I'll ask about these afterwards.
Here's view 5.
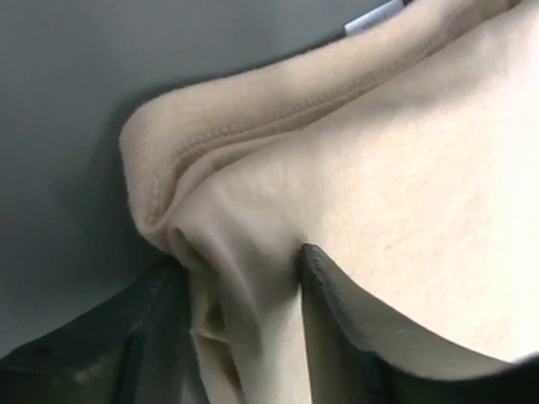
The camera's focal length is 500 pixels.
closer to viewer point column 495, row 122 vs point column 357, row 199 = Point column 357, row 199.
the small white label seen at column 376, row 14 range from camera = 18cm.
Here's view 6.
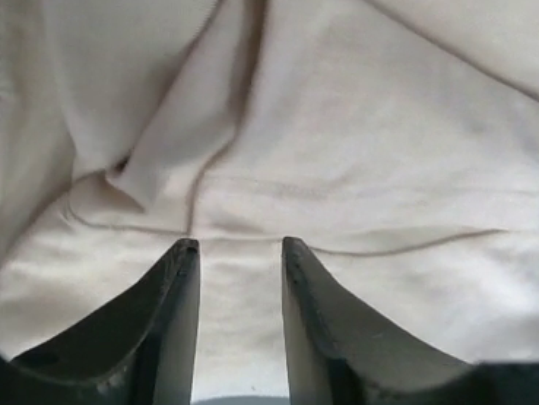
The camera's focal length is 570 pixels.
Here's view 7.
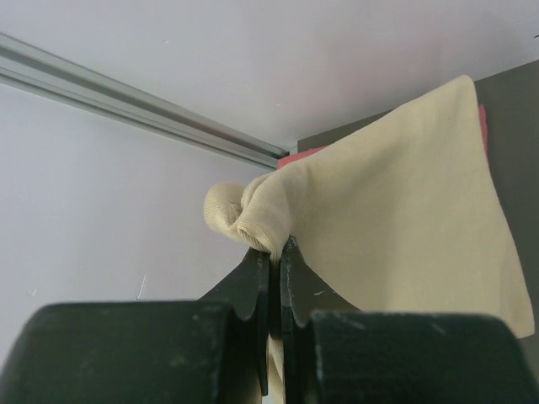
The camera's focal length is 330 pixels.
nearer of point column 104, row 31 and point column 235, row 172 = Point column 104, row 31.
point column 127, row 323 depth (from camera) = 3cm.
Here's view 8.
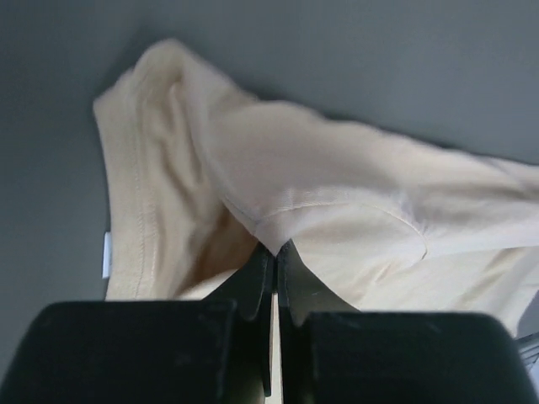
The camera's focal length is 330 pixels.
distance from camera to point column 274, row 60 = 18cm.
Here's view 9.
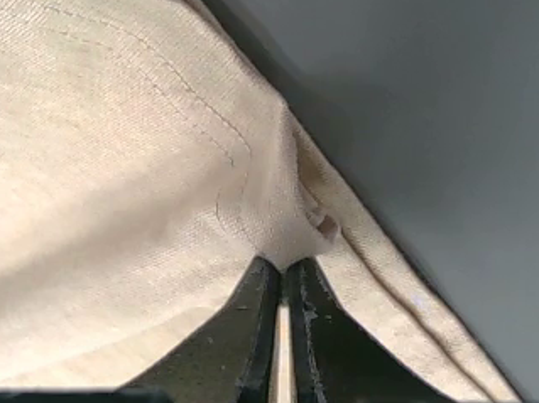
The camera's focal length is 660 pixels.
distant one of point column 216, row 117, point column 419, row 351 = Point column 419, row 351.
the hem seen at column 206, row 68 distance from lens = 13cm.
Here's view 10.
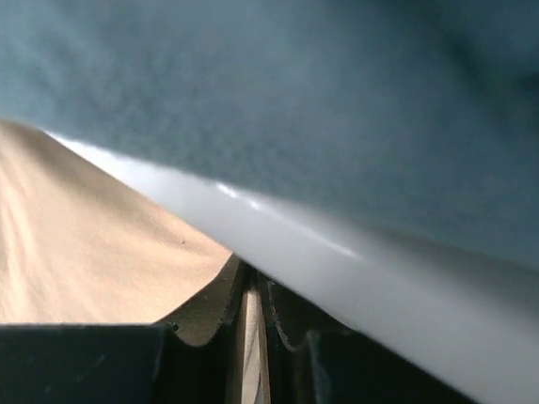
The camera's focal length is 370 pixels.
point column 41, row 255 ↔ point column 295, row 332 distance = 24cm.
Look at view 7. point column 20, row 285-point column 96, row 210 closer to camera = Point column 20, row 285.
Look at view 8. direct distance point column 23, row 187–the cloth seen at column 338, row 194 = 17cm.
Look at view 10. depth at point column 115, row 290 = 23cm.
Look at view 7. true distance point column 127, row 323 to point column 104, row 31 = 31cm.
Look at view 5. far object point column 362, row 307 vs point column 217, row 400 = Point column 217, row 400.
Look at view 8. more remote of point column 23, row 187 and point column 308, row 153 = Point column 308, row 153.
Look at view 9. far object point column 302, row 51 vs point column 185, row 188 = Point column 185, row 188.
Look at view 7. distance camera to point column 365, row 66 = 31cm.
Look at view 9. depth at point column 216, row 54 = 13cm.
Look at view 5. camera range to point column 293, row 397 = 15cm.
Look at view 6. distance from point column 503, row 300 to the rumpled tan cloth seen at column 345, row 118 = 18cm.
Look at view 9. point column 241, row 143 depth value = 14cm.
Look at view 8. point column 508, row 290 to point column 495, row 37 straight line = 35cm.
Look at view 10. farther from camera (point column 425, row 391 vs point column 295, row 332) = Point column 295, row 332.
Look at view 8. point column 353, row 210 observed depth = 23cm.
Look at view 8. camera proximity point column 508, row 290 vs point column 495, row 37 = Point column 495, row 37.
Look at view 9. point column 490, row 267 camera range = 15cm.
